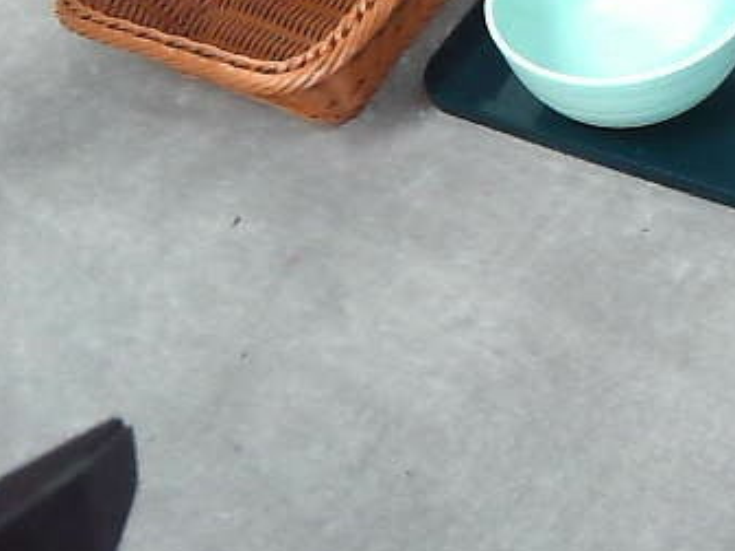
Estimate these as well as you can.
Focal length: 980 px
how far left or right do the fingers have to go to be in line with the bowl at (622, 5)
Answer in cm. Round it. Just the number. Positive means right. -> 6
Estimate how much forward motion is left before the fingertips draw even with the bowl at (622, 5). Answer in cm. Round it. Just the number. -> 37
